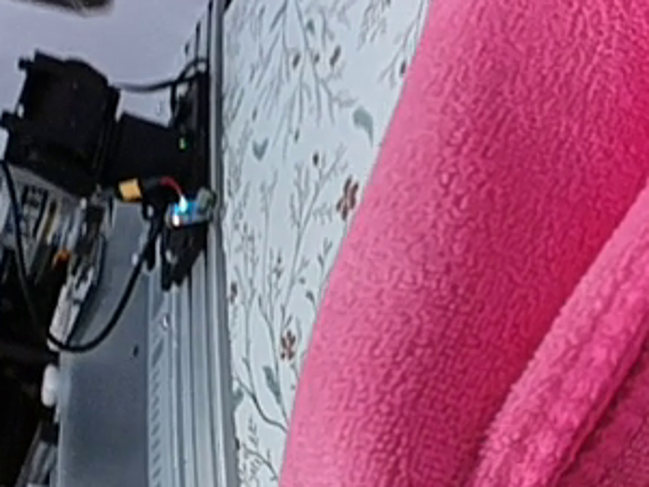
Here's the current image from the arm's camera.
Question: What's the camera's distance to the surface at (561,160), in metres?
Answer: 0.093

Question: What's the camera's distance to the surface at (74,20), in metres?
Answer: 0.692

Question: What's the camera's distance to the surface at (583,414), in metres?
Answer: 0.076

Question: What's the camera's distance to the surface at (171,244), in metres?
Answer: 0.539

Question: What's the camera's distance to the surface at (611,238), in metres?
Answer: 0.084

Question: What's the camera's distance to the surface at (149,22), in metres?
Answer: 0.718

